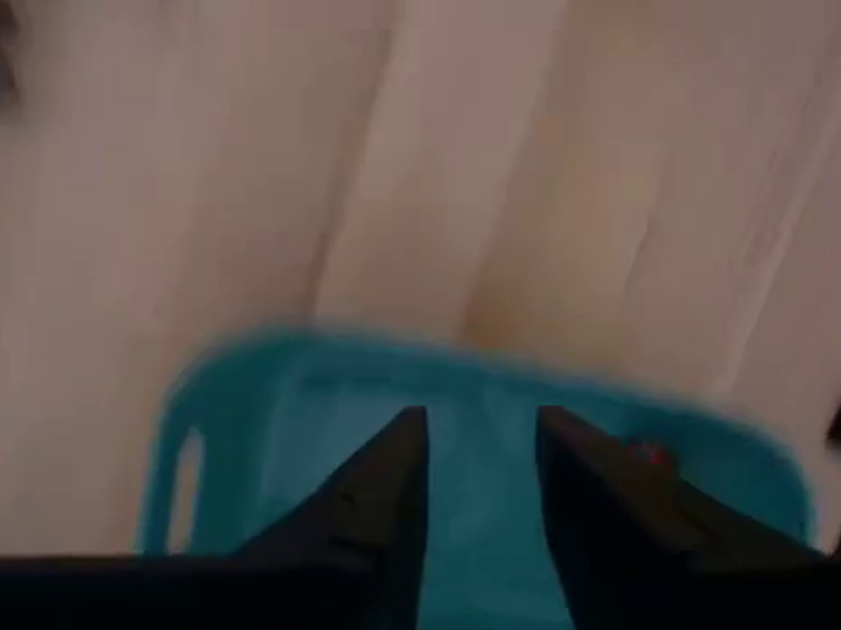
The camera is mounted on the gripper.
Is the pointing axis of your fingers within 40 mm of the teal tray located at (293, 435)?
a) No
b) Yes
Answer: a)
